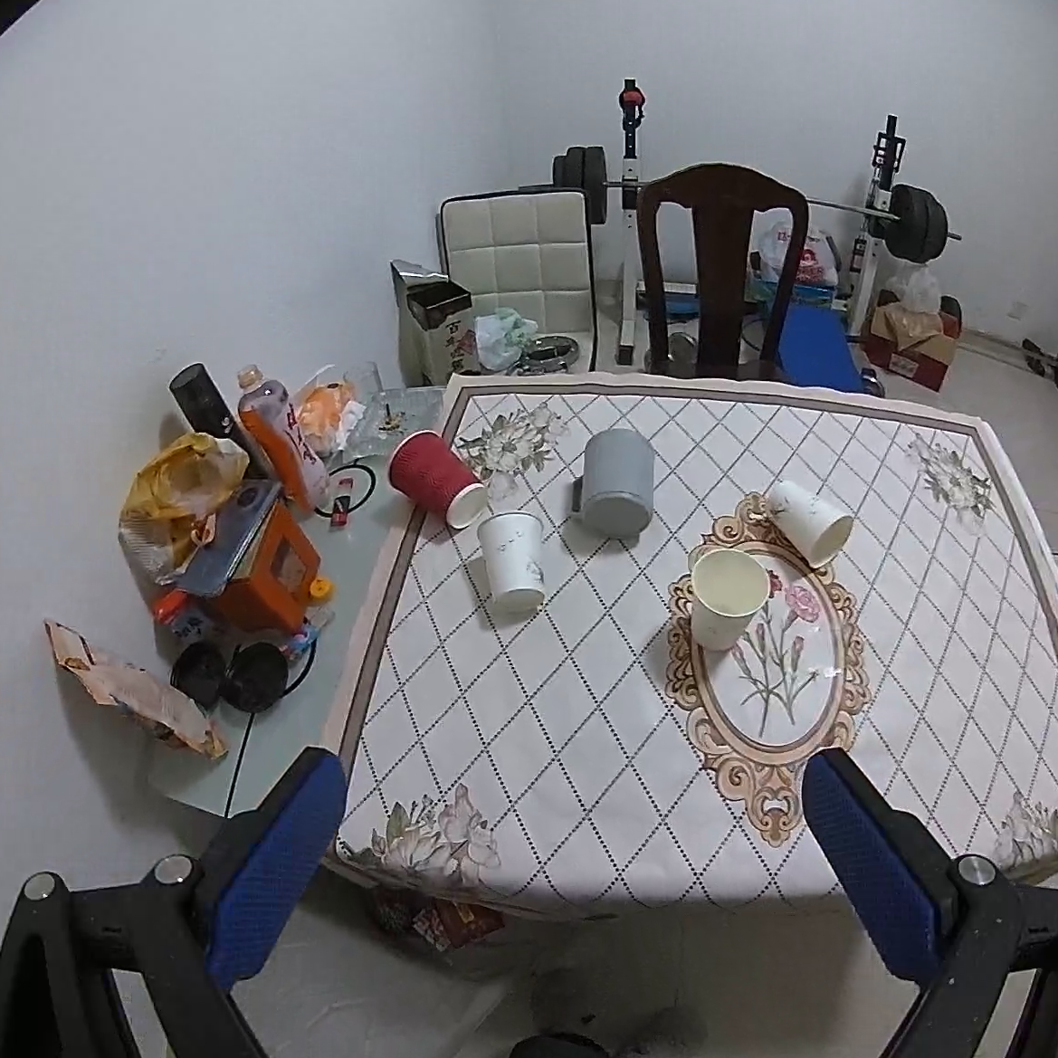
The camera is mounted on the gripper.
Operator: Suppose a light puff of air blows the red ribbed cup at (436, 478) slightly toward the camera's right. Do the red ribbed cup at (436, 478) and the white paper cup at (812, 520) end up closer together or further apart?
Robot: closer together
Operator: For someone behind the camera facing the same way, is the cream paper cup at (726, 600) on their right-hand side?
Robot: yes
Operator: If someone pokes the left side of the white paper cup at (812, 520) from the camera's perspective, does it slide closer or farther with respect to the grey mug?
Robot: farther
